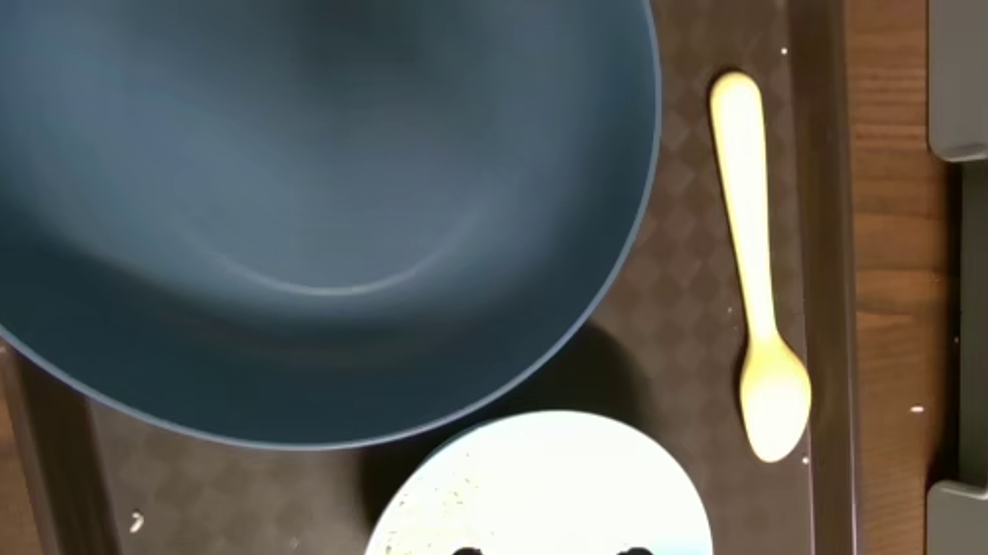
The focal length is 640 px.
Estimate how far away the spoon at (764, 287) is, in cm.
26.4
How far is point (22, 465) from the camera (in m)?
0.200
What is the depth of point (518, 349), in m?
0.200
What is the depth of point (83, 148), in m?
0.191
